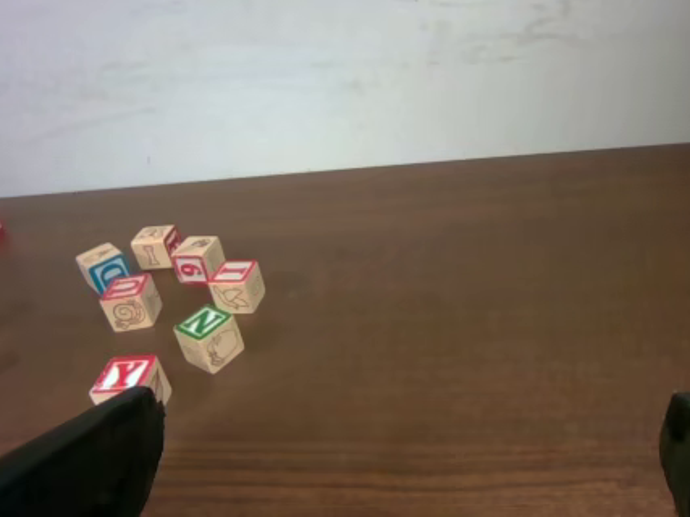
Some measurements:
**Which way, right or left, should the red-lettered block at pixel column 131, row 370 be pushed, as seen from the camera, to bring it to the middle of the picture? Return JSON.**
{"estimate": "right"}

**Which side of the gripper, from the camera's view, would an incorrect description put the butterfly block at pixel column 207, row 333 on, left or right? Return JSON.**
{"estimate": "right"}

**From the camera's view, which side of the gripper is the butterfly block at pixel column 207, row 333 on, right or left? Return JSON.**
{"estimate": "left"}

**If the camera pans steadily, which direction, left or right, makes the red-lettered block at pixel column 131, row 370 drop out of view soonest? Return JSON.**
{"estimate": "right"}

